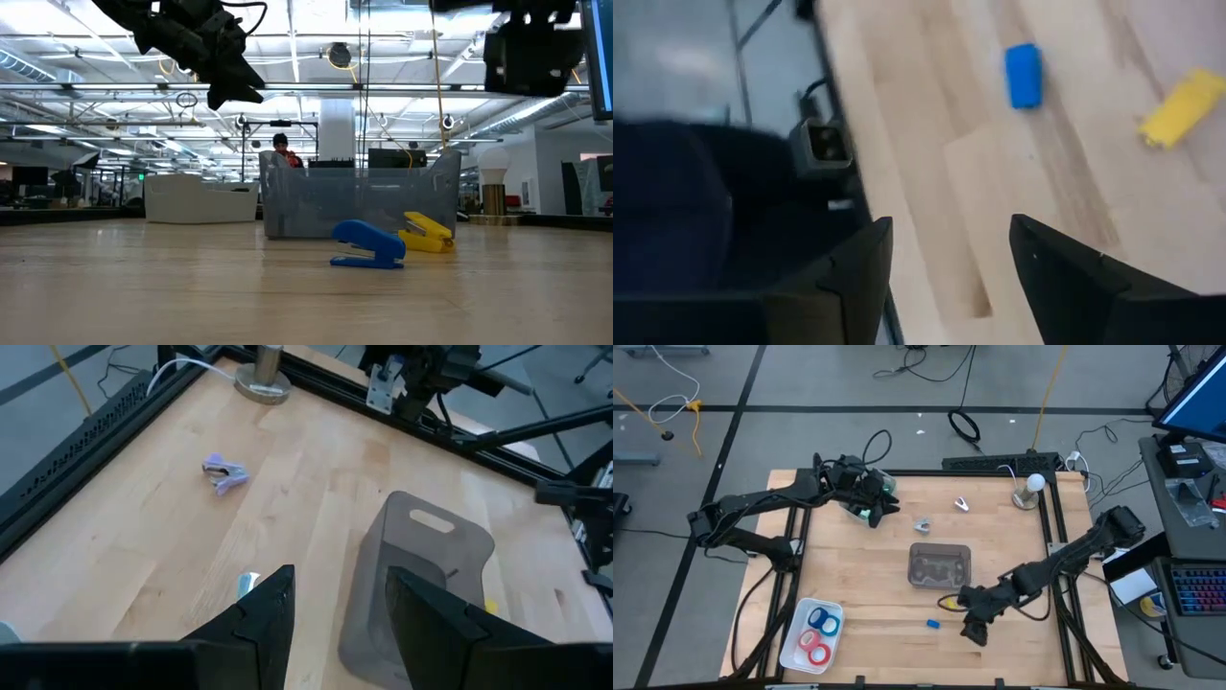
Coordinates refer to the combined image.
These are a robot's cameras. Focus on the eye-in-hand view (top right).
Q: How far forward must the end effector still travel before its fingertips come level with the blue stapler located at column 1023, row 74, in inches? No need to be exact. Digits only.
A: 4
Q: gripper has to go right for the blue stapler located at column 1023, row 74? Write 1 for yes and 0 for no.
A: 1
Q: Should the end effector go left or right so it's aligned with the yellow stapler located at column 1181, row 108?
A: right
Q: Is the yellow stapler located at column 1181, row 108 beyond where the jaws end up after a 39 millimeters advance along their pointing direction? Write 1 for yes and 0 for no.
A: 1
